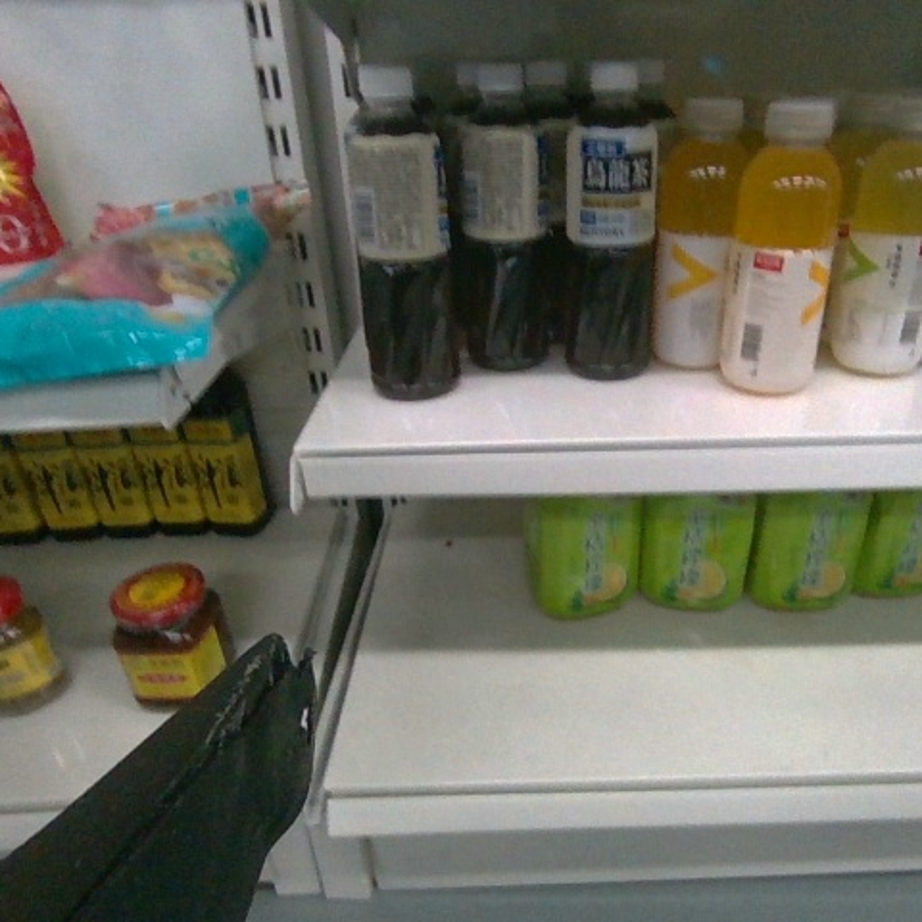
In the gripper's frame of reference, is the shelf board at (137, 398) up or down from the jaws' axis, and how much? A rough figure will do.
down: 12 cm
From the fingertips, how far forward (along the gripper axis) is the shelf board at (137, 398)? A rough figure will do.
34 cm
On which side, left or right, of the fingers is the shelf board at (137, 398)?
left
